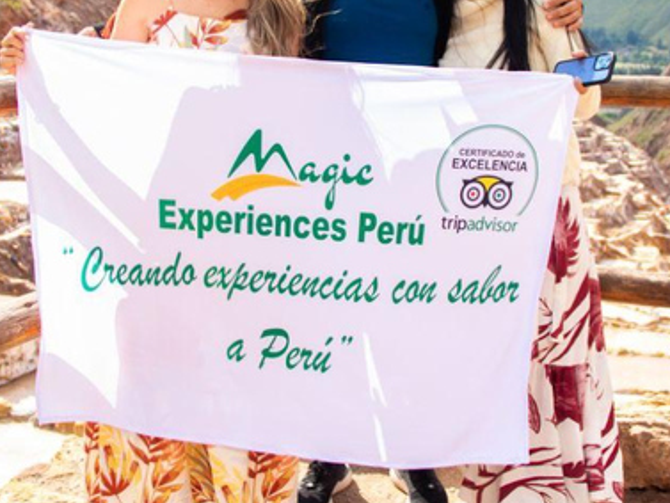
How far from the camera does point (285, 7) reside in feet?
9.59

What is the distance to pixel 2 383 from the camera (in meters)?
9.14

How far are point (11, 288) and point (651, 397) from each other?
8.43 metres

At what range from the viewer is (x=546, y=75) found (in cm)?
278

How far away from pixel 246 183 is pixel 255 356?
0.49 m

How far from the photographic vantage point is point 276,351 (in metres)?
2.82

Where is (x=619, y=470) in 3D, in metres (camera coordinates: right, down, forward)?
(0.90, 0.69, 3.18)

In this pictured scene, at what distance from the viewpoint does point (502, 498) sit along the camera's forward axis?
10.5ft

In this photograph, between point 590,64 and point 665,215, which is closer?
point 590,64

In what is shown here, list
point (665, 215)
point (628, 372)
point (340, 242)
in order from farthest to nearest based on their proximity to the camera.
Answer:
point (665, 215)
point (628, 372)
point (340, 242)

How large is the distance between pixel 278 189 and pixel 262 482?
2.90ft

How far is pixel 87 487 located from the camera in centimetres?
298

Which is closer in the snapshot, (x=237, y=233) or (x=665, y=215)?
(x=237, y=233)

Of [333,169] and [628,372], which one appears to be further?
[628,372]

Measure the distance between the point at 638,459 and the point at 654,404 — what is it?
33 cm

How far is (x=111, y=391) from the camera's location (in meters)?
2.86

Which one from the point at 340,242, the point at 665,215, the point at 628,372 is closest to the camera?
the point at 340,242

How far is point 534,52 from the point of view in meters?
3.00

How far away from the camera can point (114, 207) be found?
9.28 feet

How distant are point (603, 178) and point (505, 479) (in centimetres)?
1450

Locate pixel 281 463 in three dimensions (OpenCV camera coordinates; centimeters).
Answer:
(-16, 62, 299)

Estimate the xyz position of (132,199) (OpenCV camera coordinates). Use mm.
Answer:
(-573, -148, 2819)

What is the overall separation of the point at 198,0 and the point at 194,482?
147 cm
